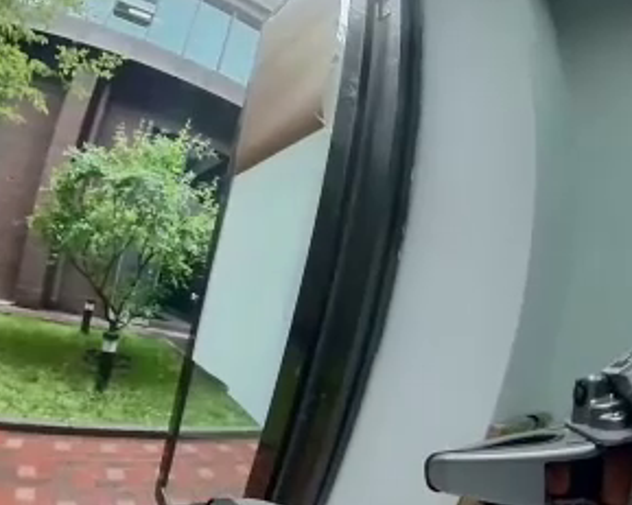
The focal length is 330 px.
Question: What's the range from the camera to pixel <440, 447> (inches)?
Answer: 21.7 inches

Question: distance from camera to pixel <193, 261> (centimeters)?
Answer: 336.1 centimeters

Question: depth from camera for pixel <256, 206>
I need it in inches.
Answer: 43.6 inches

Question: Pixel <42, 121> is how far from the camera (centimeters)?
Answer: 494.9 centimeters

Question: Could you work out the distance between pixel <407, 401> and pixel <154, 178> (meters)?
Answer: 3.024 meters

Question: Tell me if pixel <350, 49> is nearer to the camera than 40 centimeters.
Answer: no

